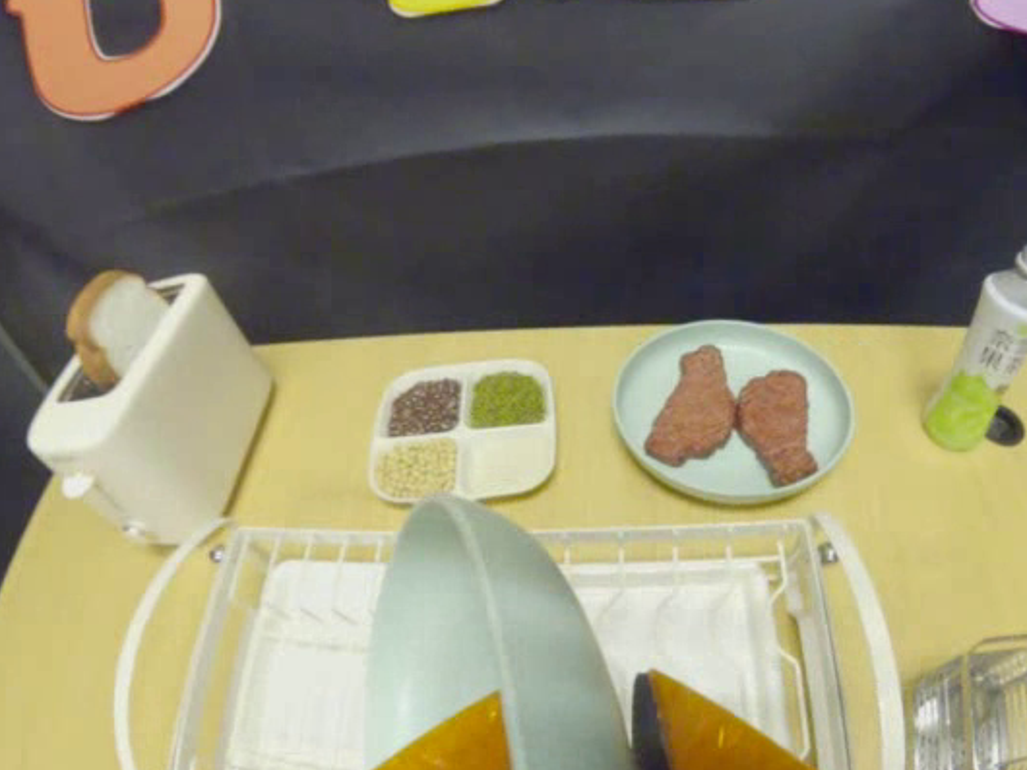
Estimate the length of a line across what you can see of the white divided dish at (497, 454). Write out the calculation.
Real size ≈ 17.1 cm
Edges: (372, 436), (556, 425)
Apparent size = √((556 − 372)² + (436 − 425)²) = 184 px
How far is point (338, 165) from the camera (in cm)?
57.9
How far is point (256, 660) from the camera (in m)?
0.387
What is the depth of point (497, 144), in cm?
57.8
